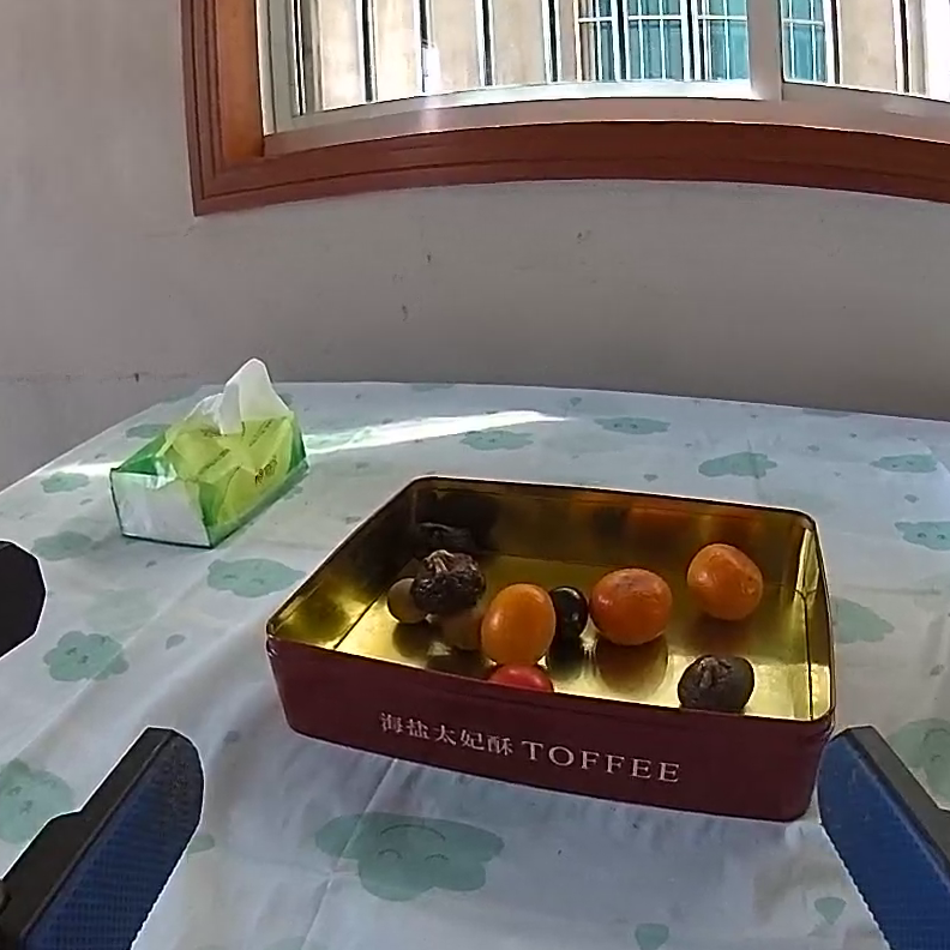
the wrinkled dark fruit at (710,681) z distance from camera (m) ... 0.309
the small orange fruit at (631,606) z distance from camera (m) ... 0.354
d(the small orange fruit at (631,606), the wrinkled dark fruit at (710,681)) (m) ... 0.060
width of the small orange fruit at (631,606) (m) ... 0.040
